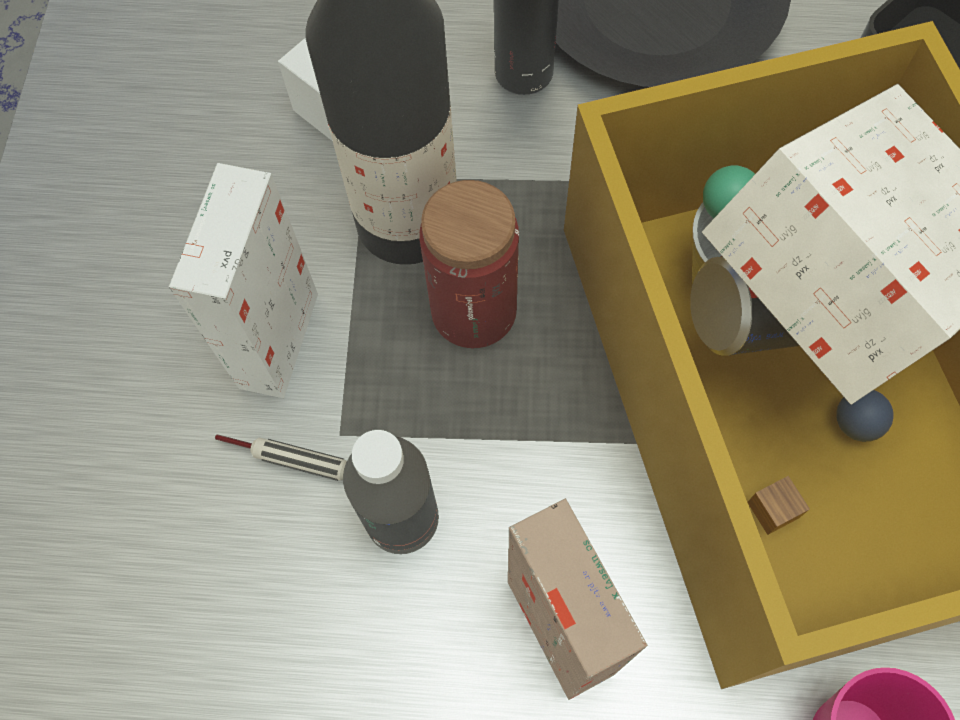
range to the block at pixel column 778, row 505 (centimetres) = 71.1
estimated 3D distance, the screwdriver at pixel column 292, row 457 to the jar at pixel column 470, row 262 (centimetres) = 21.1
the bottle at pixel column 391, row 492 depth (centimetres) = 61.5
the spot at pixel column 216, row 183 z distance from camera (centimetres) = 64.9
